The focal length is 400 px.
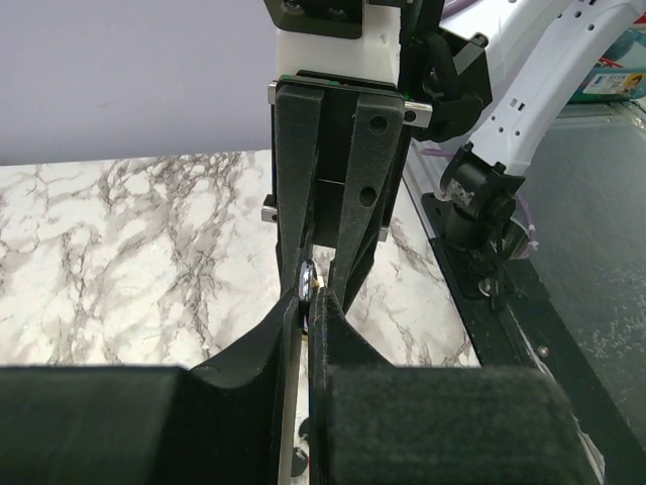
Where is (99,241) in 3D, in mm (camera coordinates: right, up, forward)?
(-320, 8, 553)

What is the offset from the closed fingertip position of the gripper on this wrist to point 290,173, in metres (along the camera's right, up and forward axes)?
(-0.010, 0.054, 0.038)

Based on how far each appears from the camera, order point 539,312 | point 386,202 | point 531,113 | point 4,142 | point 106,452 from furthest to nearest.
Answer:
point 4,142, point 539,312, point 531,113, point 386,202, point 106,452

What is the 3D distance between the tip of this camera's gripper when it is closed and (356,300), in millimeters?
360

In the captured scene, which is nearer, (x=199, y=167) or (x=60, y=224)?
(x=60, y=224)

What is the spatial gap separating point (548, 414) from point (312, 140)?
0.541 feet

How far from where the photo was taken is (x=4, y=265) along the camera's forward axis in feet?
1.71

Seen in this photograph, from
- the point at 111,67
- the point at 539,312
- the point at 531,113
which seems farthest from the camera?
the point at 111,67

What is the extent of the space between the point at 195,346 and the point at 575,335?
455 mm

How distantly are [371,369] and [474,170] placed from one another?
0.47 m

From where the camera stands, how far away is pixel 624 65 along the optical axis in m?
0.80

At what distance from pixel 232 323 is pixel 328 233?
28.7 centimetres

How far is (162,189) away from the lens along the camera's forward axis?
2.061ft

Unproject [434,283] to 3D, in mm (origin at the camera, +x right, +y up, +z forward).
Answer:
(143, -47, 525)

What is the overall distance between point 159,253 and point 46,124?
347mm

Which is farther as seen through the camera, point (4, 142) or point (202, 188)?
point (4, 142)

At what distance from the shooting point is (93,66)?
23.84 inches

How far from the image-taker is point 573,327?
1.586ft

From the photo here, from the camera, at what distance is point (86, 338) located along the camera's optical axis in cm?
45.5

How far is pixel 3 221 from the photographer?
22.50 inches

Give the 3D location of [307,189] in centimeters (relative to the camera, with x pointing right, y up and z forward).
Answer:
(-0.9, 2.8, 18.8)

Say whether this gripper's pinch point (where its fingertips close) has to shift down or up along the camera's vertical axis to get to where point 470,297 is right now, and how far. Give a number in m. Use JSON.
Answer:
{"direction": "down", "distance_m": 0.045}

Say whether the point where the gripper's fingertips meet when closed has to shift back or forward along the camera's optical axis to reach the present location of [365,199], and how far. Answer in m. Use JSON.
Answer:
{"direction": "forward", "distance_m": 0.039}

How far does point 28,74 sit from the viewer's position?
0.60 metres

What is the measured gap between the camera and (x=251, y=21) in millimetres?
590

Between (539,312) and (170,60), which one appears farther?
(170,60)

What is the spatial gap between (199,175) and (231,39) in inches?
8.50
